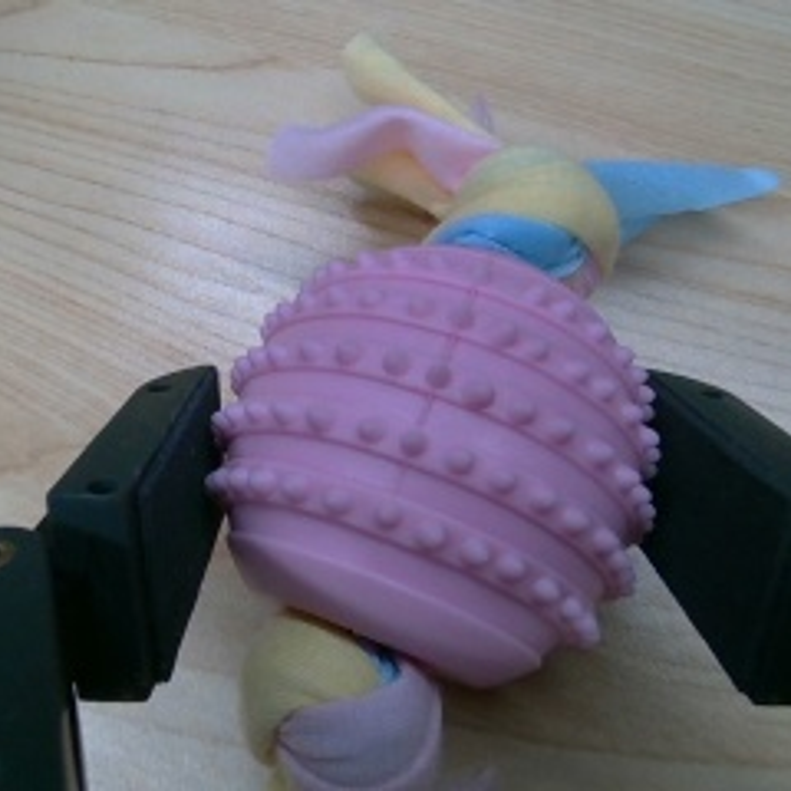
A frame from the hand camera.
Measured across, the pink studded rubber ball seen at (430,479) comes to 1.9 in.
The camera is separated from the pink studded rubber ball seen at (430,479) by 2.7 in.
